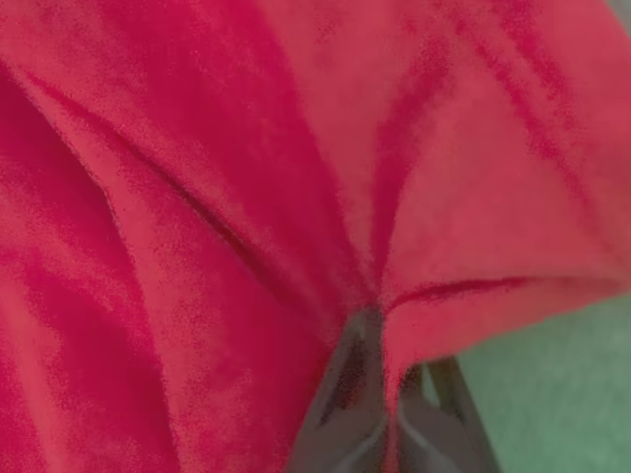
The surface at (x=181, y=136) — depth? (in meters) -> The depth is 0.108 m.
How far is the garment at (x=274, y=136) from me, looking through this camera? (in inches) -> I'd estimate 4.2 in.
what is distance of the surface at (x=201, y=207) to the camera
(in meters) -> I'd say 0.108 m.
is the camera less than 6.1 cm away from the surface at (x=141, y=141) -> no
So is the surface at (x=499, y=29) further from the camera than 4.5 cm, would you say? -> yes
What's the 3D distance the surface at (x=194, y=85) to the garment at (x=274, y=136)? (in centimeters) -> Around 1.6 cm, point to point.
